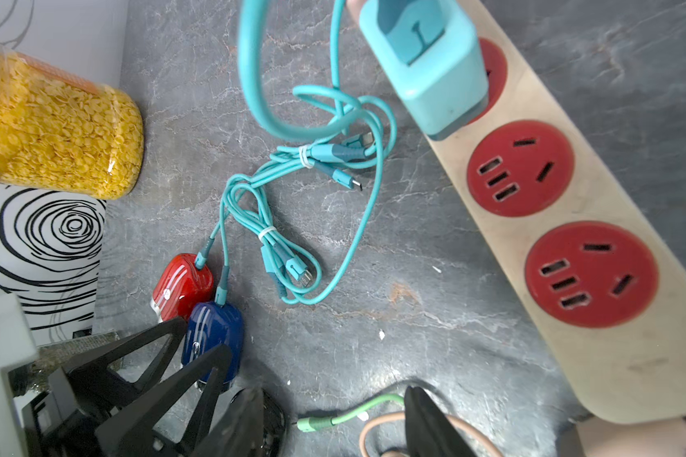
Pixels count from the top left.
Is the teal charger at (421, 36) to the gripper's left or to its right?
right
Is the teal charger at (421, 36) still farther away than 5.8 cm along the line the tool tip is pointing? Yes or no?
no
Measure how far the teal charger at (421, 36) sits above or below the gripper's centerline in the wrist view. No need to be exact.
up: 10 cm
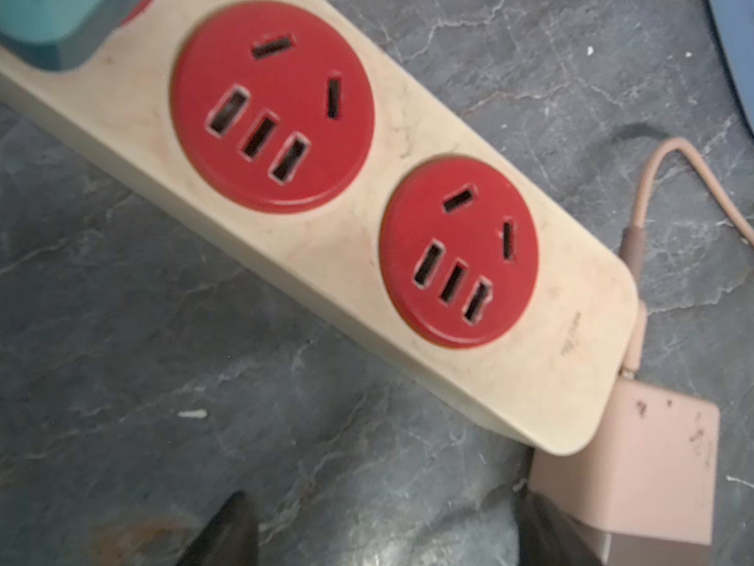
Is the beige power strip at (531, 384) to the gripper's left or to its right?
right
Measure how far the beige power strip at (531, 384) sits above or below the gripper's centerline in the wrist view. No need to be exact.
up: 1 cm
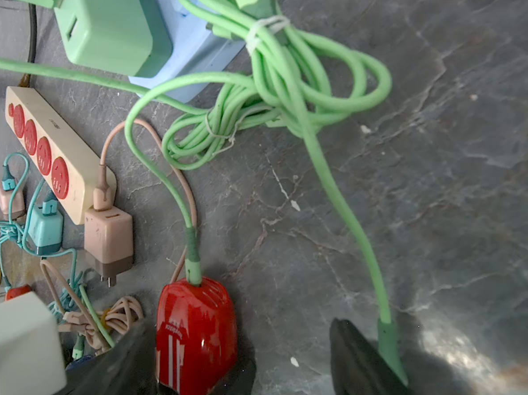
Is the light blue power strip at (204, 52) to the gripper's left or to its right?
left
Measure how far the light blue power strip at (204, 52) sits above or below the gripper's centerline in the wrist view. No need to be exact.
up: 7 cm
